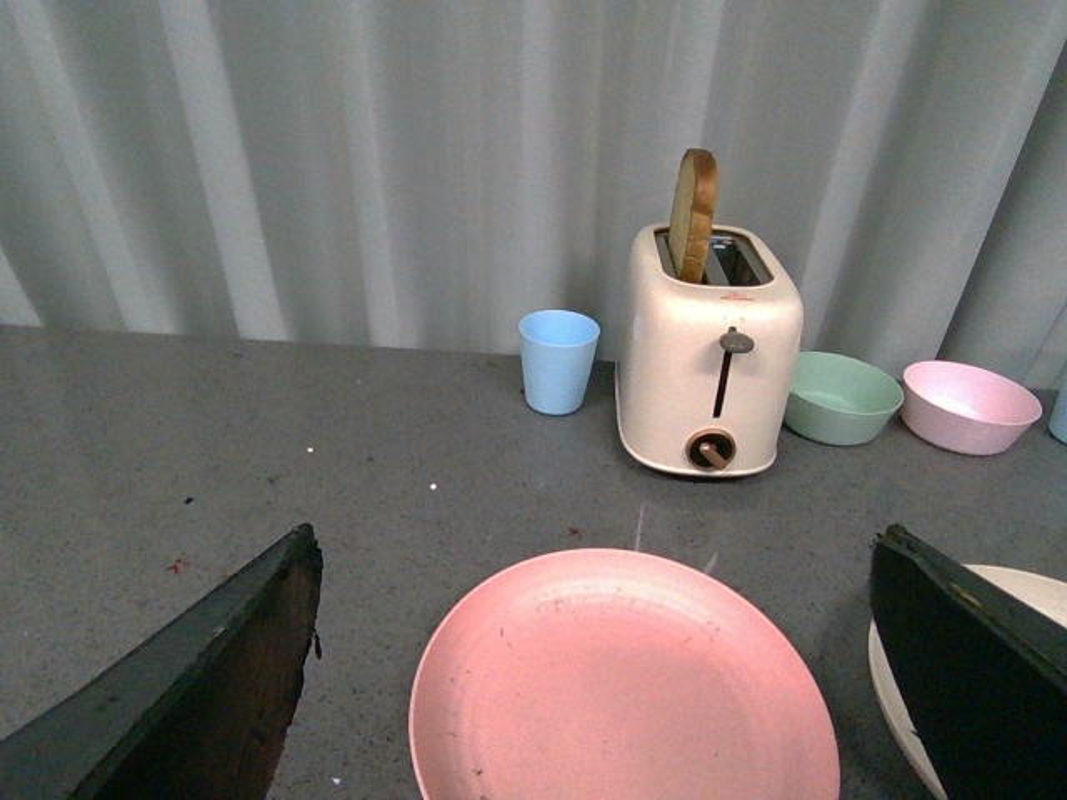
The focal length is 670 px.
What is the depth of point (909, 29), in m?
0.57
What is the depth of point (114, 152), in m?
0.67
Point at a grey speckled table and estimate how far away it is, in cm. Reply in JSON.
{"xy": [150, 434], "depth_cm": 60.9}
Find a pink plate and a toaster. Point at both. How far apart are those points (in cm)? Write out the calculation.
Pink plate: pixel (626, 684), depth ≈ 40.0 cm
Toaster: pixel (707, 377), depth ≈ 51.2 cm
Gap in the image plane ≈ 20.6 cm
Depth gap = 51.2 − 40.0 = 11.2 cm
Total distance = √(gap in the image plane² + depth gap²) = √(20.6² + 11.2²) = 23.4 cm
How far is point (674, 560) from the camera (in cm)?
49.3
